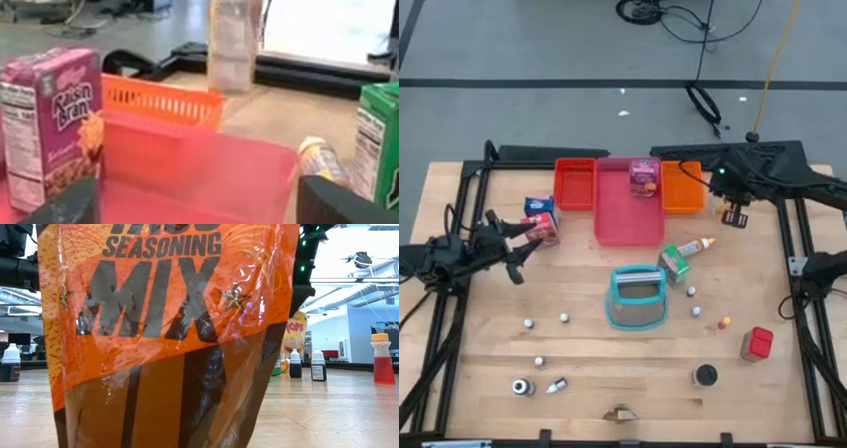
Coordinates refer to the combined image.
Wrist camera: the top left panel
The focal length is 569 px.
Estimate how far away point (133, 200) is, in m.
0.469
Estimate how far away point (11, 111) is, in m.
0.398
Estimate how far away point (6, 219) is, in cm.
43.3
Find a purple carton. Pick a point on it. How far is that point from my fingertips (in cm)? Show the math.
Where the fingertips would meet: at (195, 195), depth ≈ 11.0 cm
Purple carton: at (51, 126), depth ≈ 40.2 cm
Forward = object depth - fingertip depth = 40.2 - 11.0 = 29.2 cm
Right of the fingertips ≈ -7.5 cm
Down from the fingertips ≈ 0.2 cm
Total distance = sqrt(forward^2 + right^2 + down^2) = sqrt(29.2^2 + (-7.5)^2 + 0.2^2) = 30.1 cm
